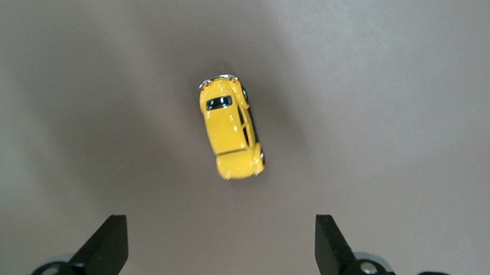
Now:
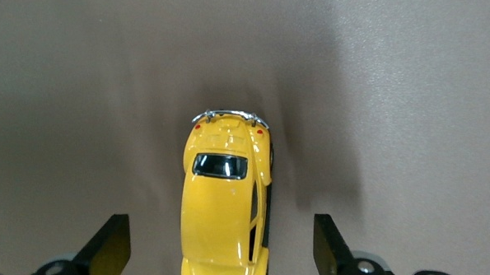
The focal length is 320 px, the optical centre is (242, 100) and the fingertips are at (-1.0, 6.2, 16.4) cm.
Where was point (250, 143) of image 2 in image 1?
[231, 88]
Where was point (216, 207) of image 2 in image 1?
[223, 123]
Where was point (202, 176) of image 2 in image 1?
[211, 110]
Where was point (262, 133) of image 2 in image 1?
[235, 82]
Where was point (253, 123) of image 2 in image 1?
[229, 78]
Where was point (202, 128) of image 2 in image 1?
[205, 89]
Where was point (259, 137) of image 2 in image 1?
[234, 84]
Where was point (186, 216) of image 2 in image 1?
[210, 133]
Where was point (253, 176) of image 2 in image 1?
[236, 103]
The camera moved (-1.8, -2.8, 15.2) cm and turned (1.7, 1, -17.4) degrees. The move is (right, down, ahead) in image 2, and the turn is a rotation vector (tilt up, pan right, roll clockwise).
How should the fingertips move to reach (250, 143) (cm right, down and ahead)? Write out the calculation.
Match in image 1: (231, 88)
Lens distortion: small
Without the rotation = (231, 88) rotated by (-1.7, -1, 17.4) degrees = (228, 94)
Disparity in y = 94 − 143 = -49 px
Pixels from centre = 94 − 100 = -6 px
Depth = (focal length × move down − pixels from centre × move ahead) / disparity = (320 × (-2.8) − (-6) × 15.2) / (-49) = (-896 − (-91.2)) / (-49) = -804.8 / (-49) = 16.4 cm
Right of the camera = (x − centre x) × depth / focal length = (250 − 242) × 16.4 / 320 = 0.4 cm
Down from the camera = (y − centre y) × depth / focal length = (143 − 100) × 16.4 / 320 = 2.2 cm
Offset = (right, down, depth) − fingertips = (0.4, 2.2, 16.4) − (-1.0, 6.2, 16.4) = (1.4, -4.0, 0.0) cm
Between the fingers? no
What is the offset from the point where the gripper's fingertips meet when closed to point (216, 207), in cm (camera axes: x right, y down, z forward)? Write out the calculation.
Match in image 1: (223, 123)
Lens distortion: small
Without the rotation = (223, 123) rotated by (-1.7, -1, 17.4) degrees = (210, 125)
Disparity in y = 125 − 207 = -82 px
Pixels from centre = 125 − 100 = 25 px
Depth = (focal length × move down − pixels from centre × move ahead) / disparity = (320 × (-2.8) − 25 × 15.2) / (-82) = (-896 − 380) / (-82) = -1276 / (-82) = 15.6 cm
Right of the camera = (x − centre x) × depth / focal length = (216 − 242) × 15.6 / 320 = -1.3 cm
Down from the camera = (y − centre y) × depth / focal length = (207 − 100) × 15.6 / 320 = 5.2 cm
Offset = (right, down, depth) − fingertips = (-1.3, 5.2, 15.6) − (-1.0, 6.2, 16.4) = (-0.3, -1.0, -0.8) cm
Between the fingers? maybe
